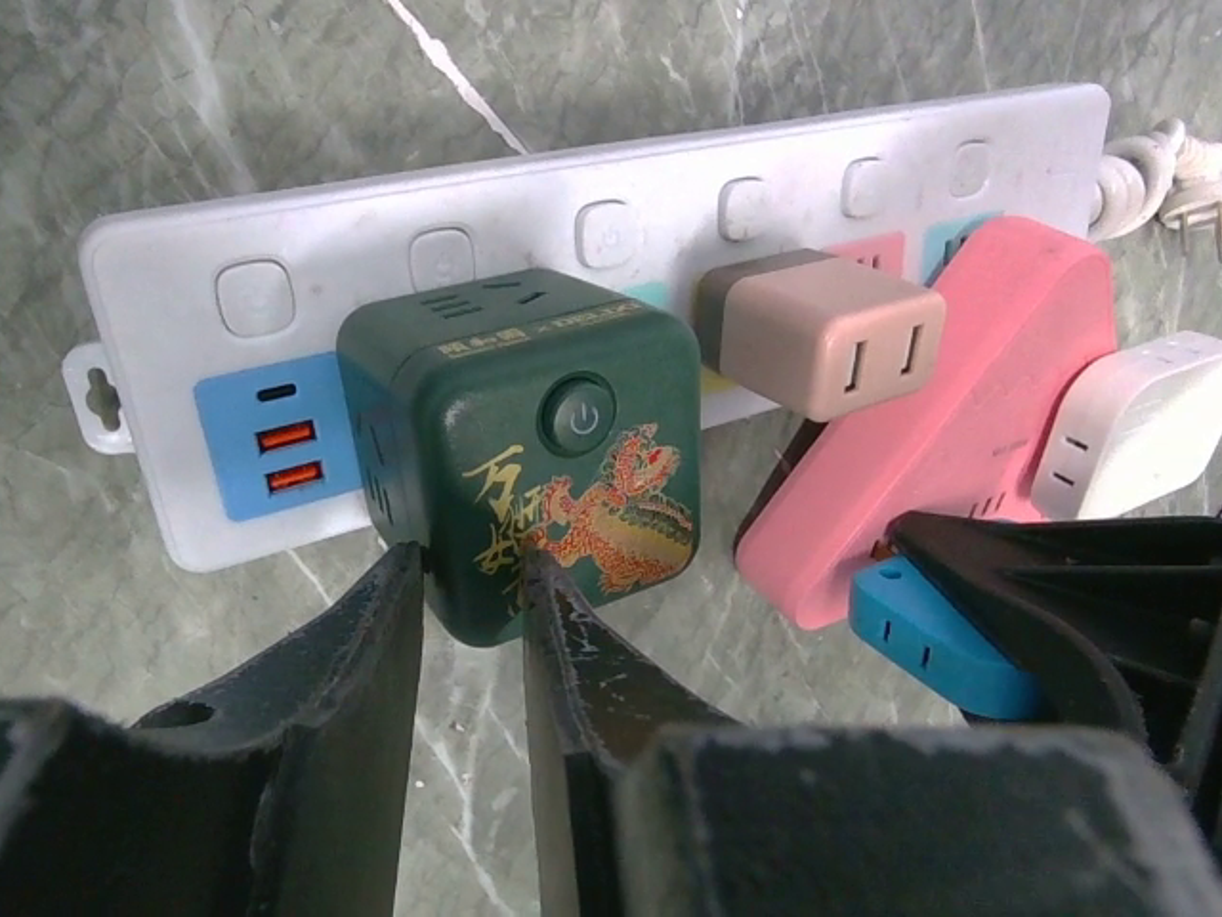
max dimension of the plug near x=816, y=325 = 5.8 cm
the blue block near x=905, y=619 z-depth = 21.3 cm
